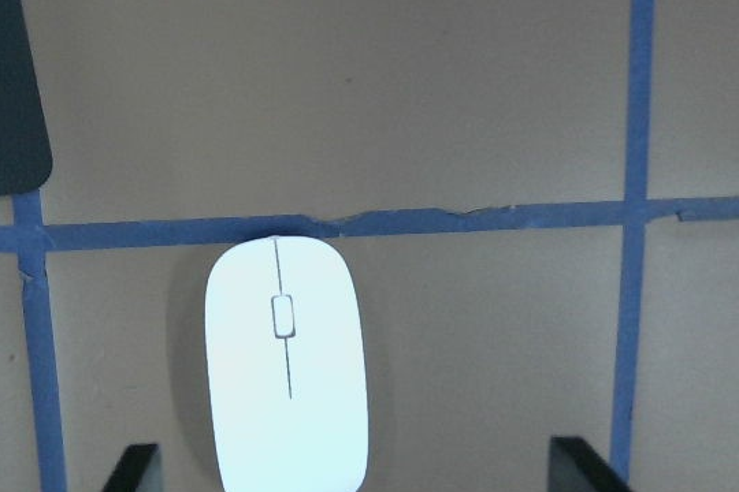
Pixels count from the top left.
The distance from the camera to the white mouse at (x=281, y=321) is 9.1 inches.
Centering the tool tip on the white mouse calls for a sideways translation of 0.8 inches to the left.
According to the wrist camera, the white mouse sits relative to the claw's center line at 0.6 inches up.
